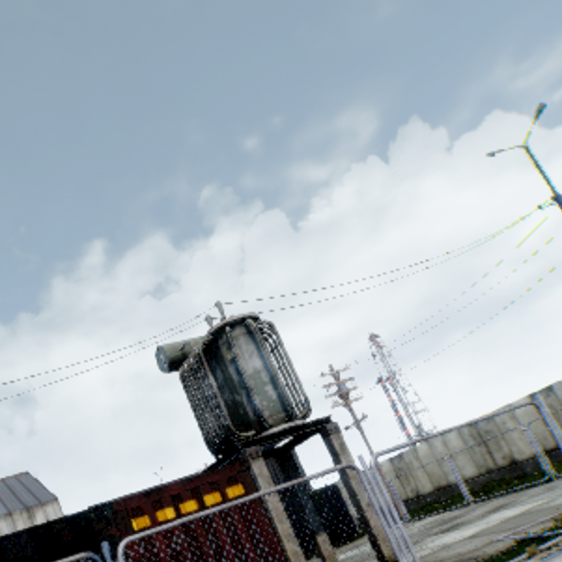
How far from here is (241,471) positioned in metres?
10.0

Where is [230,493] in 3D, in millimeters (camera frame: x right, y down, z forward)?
(-859, 3672, 9729)

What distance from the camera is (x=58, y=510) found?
47486 millimetres

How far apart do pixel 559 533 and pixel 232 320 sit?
7.52 meters

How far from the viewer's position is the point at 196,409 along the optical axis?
1417 cm

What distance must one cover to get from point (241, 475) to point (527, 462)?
26518 mm

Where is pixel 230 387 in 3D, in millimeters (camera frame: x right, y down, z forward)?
(-1228, 2583, 13833)

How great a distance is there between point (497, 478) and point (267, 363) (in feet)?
81.5

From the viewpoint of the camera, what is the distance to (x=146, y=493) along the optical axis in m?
9.03

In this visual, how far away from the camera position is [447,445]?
36.2 m

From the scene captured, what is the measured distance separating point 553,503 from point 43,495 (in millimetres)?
46420

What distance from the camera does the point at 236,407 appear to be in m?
13.7

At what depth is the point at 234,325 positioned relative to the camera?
14.0 metres

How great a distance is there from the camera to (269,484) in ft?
39.4

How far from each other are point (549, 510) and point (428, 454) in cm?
2390

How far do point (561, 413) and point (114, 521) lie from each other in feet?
89.9

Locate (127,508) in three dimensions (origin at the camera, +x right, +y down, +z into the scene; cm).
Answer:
(-242, 365, 875)

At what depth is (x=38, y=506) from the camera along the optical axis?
154ft
